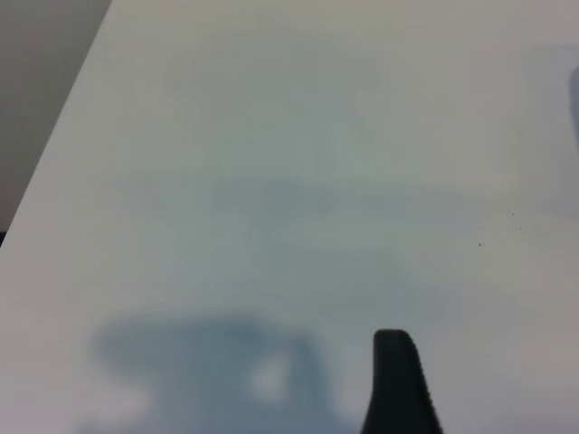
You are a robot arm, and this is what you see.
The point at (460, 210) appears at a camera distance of 26 centimeters.
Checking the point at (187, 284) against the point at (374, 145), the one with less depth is the point at (187, 284).
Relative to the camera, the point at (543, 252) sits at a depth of 25 centimeters.
